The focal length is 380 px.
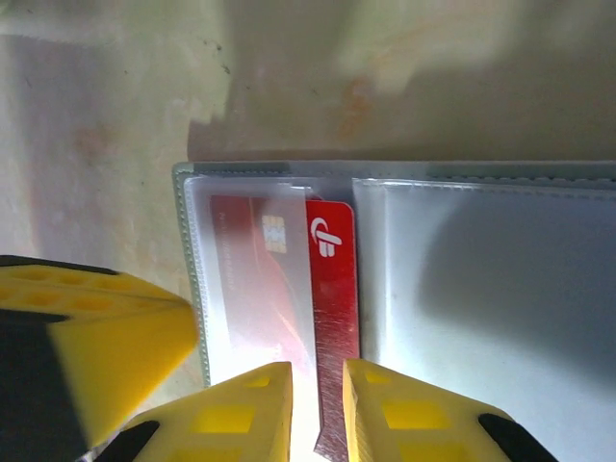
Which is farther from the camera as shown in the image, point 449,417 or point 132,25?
point 132,25

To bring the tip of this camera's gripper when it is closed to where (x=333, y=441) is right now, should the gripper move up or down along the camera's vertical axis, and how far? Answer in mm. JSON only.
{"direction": "down", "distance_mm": 34}

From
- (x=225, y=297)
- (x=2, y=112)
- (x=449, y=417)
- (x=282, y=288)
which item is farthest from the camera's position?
(x=2, y=112)

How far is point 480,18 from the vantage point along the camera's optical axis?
73 mm

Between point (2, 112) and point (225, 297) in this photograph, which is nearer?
point (225, 297)

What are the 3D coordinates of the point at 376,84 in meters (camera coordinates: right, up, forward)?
(0.016, 0.035, 0.090)

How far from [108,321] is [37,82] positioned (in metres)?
0.20

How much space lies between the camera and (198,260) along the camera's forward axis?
150 millimetres

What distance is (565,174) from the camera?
0.229 feet

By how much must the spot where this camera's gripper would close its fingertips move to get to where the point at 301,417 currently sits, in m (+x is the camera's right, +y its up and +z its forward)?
(-0.005, -0.030, 0.041)

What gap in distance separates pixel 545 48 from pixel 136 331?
116mm

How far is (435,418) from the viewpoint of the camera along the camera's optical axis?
0.223 feet

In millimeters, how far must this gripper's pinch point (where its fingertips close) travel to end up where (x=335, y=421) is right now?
36

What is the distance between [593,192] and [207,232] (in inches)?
4.53

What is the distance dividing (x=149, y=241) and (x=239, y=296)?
2.92 inches

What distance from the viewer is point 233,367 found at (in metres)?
0.15

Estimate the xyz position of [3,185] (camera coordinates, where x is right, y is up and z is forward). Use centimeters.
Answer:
(-27.6, 4.2, 33.2)

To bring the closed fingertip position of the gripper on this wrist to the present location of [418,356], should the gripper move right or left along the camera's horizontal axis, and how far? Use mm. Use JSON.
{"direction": "right", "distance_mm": 26}

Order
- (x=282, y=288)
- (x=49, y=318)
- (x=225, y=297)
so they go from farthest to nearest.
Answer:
(x=225, y=297)
(x=282, y=288)
(x=49, y=318)

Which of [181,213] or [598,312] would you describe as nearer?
[598,312]

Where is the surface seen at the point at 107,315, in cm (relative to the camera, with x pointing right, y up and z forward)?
(-5.4, -2.2, 9.9)

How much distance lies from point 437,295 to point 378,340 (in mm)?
22

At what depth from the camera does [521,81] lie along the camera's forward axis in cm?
7.1

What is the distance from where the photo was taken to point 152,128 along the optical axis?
15.6cm

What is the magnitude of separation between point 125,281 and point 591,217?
5.15 inches

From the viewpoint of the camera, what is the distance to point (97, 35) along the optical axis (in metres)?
0.17

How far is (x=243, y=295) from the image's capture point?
13.3cm
